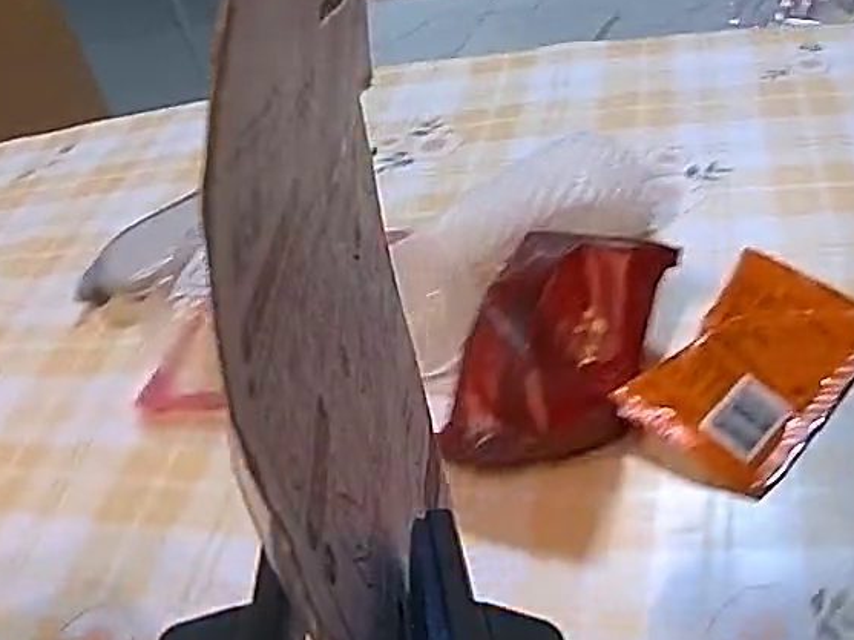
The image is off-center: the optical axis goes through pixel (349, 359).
(1) What is the 3D position of the orange packet relative to the camera, given as x, y, z in mm with axes x right, y up, z backward?
Solution: (156, -35, -359)
